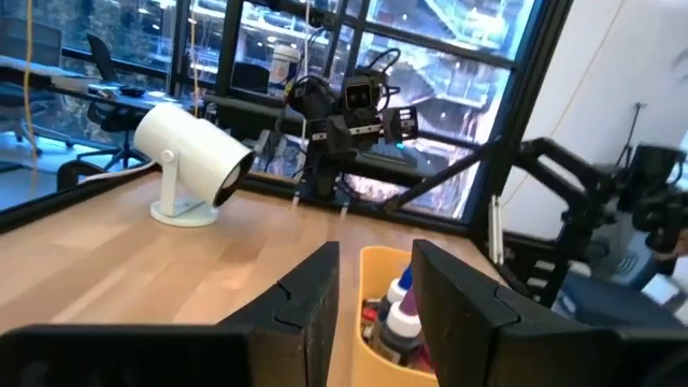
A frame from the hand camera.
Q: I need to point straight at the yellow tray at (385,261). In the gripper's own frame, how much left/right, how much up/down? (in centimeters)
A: Right by 3.7 centimeters / down by 17.1 centimeters
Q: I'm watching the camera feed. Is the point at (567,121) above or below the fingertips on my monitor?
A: Above
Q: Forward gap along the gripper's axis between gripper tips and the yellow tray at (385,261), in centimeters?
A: ~28.9 centimeters
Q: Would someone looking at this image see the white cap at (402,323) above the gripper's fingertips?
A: No
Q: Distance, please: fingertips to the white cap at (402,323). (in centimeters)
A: ~17.9 centimeters
